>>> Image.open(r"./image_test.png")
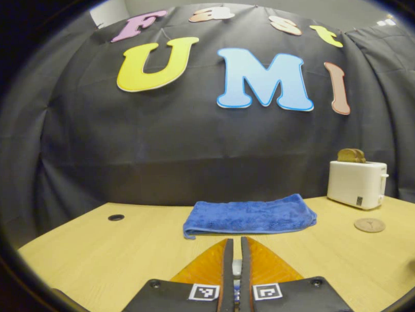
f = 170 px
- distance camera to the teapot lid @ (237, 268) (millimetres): 67
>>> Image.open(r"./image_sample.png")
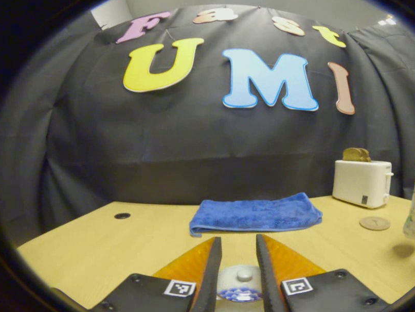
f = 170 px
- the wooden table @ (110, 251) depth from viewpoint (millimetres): 249
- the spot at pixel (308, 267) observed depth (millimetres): 58
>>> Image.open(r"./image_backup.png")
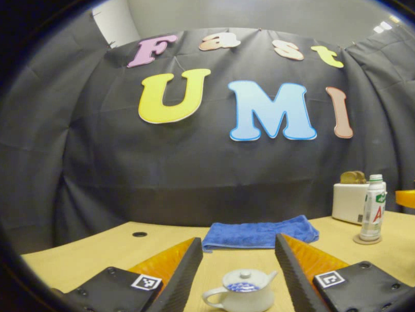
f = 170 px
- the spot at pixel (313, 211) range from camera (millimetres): 558
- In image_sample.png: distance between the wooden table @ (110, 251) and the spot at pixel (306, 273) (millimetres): 369
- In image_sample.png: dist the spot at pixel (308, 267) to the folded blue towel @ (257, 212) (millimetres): 380
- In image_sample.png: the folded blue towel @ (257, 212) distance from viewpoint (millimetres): 414
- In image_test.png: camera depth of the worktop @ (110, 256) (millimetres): 237
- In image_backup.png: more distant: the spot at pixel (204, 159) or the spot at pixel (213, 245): spot at pixel (204, 159)
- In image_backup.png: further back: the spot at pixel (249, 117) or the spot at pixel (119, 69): spot at pixel (119, 69)
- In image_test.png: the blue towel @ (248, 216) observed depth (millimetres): 400
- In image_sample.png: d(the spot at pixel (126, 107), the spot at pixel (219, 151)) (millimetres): 417
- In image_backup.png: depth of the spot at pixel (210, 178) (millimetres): 626
